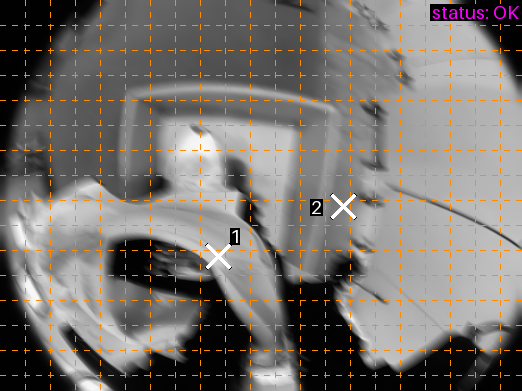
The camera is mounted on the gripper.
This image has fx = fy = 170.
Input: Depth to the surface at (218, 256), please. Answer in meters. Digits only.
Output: 0.074
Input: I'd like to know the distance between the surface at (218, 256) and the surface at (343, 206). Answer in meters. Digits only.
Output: 1.449
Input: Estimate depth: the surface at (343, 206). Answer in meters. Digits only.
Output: 1.378
